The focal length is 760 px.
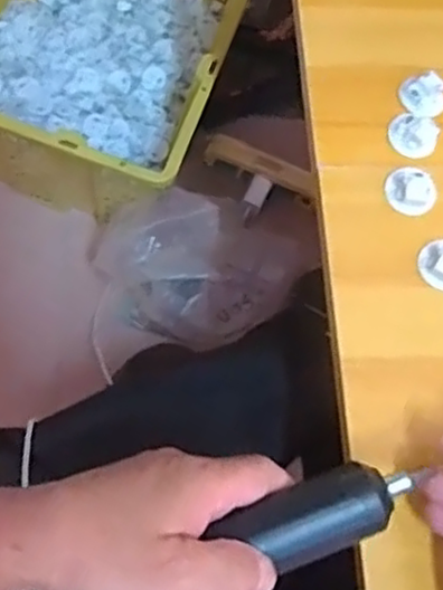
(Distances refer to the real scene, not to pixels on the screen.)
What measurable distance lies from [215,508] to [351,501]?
0.07 meters

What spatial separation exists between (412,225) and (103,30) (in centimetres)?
68.3

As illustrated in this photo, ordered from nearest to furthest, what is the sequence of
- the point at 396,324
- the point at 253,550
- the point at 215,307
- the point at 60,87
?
the point at 253,550 < the point at 396,324 < the point at 215,307 < the point at 60,87

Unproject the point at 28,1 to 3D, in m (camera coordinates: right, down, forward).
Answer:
(-0.274, -0.418, 1.037)

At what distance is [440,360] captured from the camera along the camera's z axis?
19.02 inches

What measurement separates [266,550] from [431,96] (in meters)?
0.32

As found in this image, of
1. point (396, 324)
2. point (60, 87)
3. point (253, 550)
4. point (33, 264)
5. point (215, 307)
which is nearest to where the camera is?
point (253, 550)

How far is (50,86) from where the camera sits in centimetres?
95.5

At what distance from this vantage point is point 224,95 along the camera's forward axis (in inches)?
42.14

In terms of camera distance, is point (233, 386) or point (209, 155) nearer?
point (233, 386)

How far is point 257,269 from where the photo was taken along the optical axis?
923 mm

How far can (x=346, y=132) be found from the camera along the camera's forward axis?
1.717 feet

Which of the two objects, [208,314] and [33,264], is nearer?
[208,314]

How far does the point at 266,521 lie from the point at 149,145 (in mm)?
669

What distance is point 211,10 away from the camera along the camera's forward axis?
1.12 meters

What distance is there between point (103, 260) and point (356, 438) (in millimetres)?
525

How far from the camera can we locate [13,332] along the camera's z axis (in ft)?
3.70

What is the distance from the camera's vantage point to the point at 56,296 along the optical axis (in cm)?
110.5

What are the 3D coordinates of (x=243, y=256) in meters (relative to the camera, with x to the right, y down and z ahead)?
(0.026, -0.047, 0.917)

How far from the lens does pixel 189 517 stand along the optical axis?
1.175 feet

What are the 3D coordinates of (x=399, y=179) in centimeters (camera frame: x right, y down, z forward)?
(11.8, -7.7, 50.8)

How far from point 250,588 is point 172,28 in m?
0.90

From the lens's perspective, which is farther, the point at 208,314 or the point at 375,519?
the point at 208,314
